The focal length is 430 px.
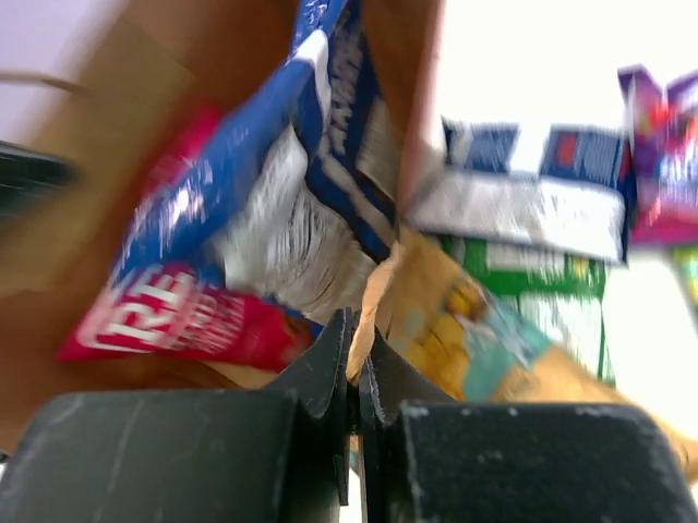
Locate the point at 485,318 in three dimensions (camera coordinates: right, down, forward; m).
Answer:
(0.102, 0.040, 0.342)

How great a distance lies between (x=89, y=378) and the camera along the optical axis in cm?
27.5

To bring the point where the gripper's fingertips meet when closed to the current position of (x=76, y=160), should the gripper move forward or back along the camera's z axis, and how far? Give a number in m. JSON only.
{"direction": "forward", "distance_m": 0.071}

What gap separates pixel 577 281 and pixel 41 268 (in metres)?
0.358

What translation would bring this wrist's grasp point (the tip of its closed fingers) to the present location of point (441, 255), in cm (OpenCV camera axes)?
(7.5, -2.9, 22.8)

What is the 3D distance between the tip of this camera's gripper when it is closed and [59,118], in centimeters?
18.0

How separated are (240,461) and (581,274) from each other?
349 mm

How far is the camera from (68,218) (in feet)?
0.758

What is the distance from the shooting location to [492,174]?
37.1cm

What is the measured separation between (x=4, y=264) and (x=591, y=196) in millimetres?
388

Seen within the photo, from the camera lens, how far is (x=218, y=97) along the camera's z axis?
26.0 centimetres

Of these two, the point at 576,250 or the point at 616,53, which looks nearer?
the point at 576,250

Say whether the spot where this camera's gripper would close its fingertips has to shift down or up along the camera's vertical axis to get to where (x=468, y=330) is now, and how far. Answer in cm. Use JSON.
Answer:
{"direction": "down", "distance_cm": 3.3}

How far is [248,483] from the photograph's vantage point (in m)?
0.030

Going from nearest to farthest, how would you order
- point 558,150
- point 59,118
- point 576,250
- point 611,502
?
point 611,502
point 59,118
point 576,250
point 558,150

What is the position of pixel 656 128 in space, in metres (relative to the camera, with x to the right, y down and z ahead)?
(0.230, -0.108, 0.326)

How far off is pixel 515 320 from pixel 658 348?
0.112m

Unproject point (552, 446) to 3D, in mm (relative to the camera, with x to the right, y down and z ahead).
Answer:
(14, 13, 31)

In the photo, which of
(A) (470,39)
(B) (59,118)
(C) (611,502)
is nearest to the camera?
(C) (611,502)

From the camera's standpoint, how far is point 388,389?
79 millimetres

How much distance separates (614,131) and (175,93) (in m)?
0.354

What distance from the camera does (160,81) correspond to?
230mm

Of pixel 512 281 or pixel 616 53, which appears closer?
pixel 512 281

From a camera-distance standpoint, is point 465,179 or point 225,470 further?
point 465,179

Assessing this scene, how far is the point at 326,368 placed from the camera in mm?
91

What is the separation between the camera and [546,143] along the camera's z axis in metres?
0.372
